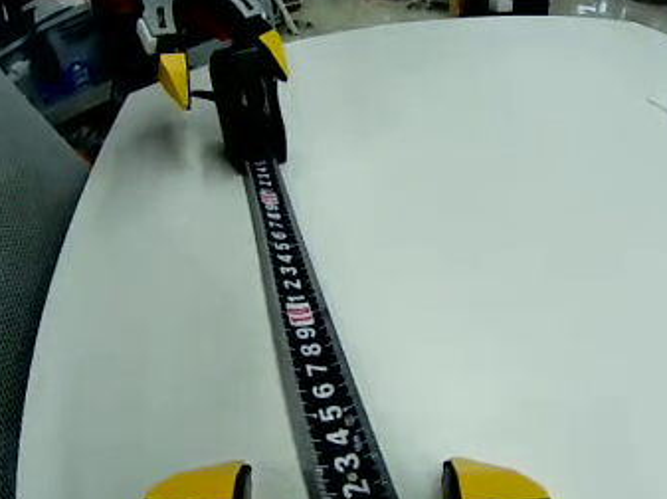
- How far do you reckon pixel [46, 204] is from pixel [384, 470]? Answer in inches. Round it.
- 13 inches
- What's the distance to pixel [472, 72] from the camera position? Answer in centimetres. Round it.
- 42 centimetres
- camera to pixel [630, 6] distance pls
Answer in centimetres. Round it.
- 368 centimetres
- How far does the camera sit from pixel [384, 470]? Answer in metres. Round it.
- 0.12 metres
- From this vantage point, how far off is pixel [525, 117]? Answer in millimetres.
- 319 millimetres
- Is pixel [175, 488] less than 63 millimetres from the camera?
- no
